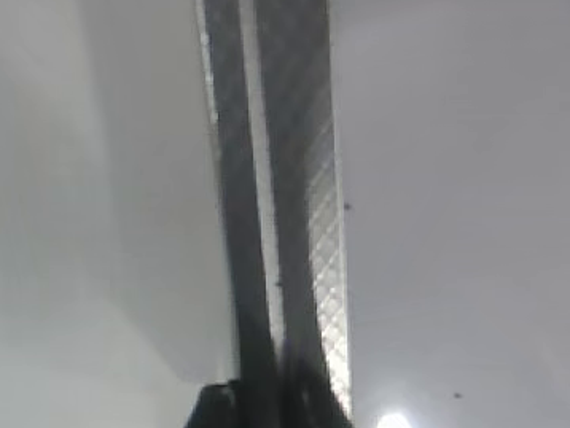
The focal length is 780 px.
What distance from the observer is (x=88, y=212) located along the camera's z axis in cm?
17.6

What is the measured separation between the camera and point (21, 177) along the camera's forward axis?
0.17 meters

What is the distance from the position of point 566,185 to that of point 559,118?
17mm

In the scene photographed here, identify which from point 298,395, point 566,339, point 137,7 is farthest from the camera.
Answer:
point 566,339

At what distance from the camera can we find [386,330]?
0.20m

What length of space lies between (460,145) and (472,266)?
3.2 centimetres

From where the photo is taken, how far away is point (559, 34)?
174 millimetres

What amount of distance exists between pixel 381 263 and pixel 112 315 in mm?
66

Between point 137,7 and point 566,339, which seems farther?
point 566,339

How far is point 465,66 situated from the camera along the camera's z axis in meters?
0.17

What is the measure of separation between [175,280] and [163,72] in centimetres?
4.8

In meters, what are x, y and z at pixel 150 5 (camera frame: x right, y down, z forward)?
(-0.027, -0.042, 0.160)

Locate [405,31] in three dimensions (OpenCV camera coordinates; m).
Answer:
(0.025, -0.039, 0.169)

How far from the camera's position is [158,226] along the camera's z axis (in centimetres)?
17.7

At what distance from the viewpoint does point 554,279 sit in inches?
7.84

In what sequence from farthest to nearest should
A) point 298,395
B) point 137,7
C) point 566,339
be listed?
point 566,339 > point 137,7 > point 298,395

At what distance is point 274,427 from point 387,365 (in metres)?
0.08

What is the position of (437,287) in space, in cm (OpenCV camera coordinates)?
(3.8, 1.8, 19.6)

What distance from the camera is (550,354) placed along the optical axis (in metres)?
0.21

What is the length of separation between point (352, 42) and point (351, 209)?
38 millimetres

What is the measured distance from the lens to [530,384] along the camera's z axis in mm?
211

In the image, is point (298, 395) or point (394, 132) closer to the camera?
point (298, 395)
